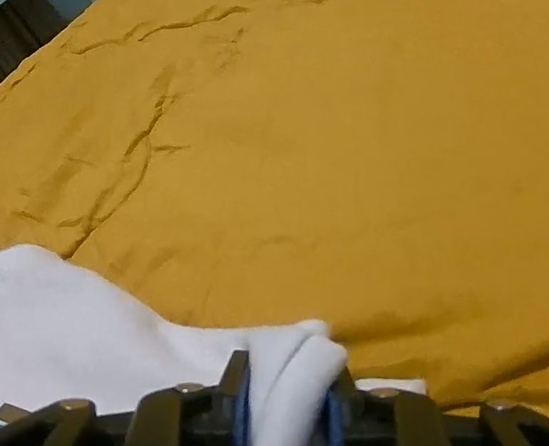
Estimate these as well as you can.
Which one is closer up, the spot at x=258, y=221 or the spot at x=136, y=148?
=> The spot at x=258, y=221
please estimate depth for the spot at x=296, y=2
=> 0.424 m
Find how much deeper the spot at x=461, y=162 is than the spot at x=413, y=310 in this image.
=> 0.039 m
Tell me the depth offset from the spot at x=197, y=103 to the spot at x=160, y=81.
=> 0.058 m
